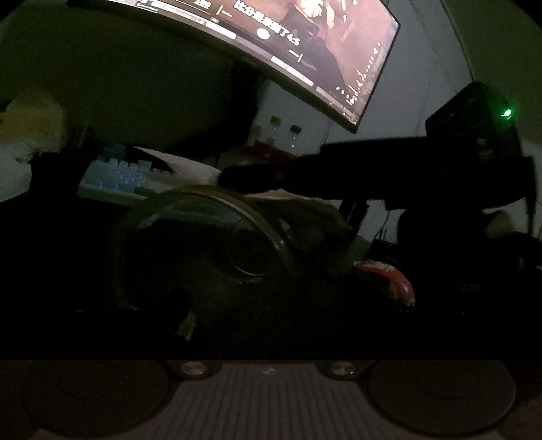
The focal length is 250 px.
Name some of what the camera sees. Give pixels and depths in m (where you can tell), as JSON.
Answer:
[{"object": "pale backlit keyboard", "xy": [119, 178], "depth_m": 0.300}, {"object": "curved widescreen monitor", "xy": [305, 44], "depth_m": 0.339}, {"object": "round clear glass container", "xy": [203, 250]}]

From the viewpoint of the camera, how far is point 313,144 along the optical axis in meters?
0.756

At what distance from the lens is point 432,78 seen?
918 millimetres

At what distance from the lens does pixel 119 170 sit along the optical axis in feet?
1.050

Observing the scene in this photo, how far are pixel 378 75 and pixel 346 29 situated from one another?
0.464ft

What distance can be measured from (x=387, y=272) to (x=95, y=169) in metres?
0.443

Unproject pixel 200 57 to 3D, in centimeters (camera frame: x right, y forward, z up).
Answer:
(-15.7, 46.4, 40.5)

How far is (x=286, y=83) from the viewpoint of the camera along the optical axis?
36.5 cm

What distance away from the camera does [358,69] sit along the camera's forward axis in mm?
417

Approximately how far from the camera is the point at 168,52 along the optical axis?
0.423 metres

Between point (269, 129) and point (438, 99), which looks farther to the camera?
point (438, 99)

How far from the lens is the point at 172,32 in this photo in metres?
0.244

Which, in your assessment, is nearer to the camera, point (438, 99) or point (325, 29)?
point (325, 29)

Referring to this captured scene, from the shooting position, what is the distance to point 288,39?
0.320 meters

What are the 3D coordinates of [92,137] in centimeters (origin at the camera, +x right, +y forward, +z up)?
(-38.2, 42.2, 20.9)

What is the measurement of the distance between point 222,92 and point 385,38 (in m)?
0.415

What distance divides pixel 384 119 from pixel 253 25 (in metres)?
0.782

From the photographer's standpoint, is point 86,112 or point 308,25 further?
point 86,112
